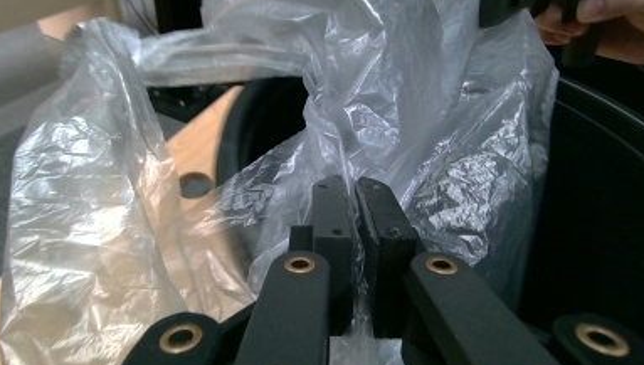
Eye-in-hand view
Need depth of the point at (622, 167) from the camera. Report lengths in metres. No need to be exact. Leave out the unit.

0.23

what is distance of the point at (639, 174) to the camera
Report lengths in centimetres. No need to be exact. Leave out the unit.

22

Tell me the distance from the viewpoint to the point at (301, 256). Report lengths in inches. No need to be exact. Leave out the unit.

3

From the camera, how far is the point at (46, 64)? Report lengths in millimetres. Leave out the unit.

1740

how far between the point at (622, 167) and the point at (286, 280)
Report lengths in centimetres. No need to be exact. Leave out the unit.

25

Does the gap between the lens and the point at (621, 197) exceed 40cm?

Nope

